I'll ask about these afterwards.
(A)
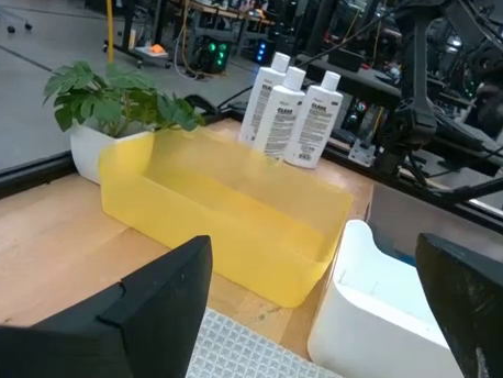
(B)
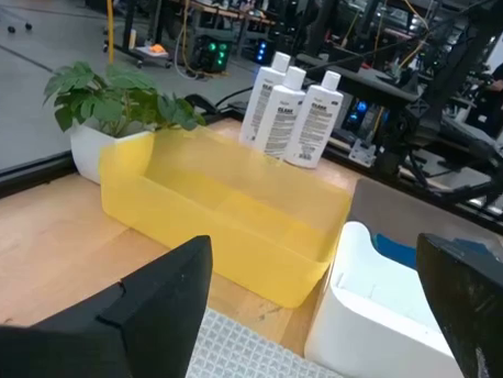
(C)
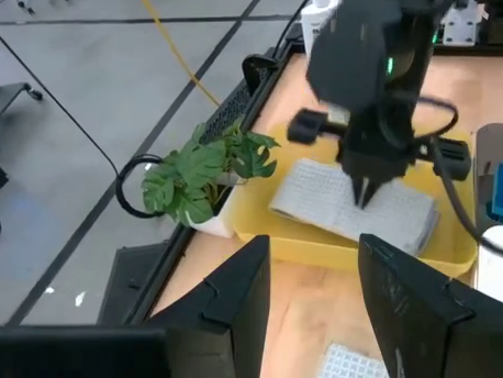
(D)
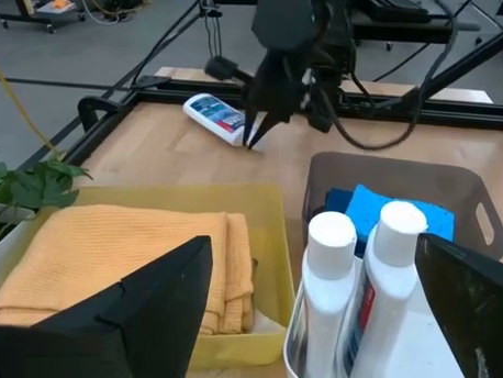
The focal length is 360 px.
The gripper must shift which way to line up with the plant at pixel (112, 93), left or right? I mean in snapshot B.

left

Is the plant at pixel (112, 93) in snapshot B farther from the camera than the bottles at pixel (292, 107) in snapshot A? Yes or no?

no

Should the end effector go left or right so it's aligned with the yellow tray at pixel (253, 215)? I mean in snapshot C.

left

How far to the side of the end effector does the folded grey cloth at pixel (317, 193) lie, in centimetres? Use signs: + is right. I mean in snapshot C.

3.6

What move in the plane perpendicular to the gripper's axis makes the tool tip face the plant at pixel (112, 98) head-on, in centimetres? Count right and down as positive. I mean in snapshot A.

-17.9, -1.4

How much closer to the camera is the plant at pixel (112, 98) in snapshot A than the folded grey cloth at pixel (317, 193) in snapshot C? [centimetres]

6.9

